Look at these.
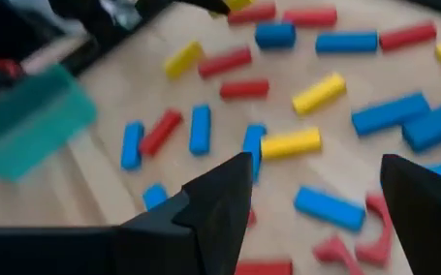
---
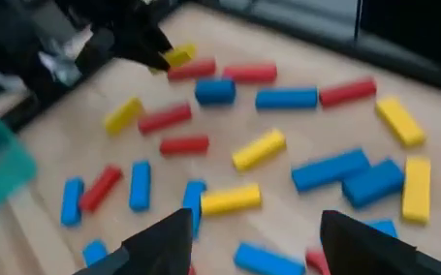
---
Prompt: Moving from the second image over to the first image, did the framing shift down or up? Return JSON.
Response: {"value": "down"}

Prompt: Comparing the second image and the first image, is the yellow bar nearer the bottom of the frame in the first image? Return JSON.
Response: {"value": "no"}

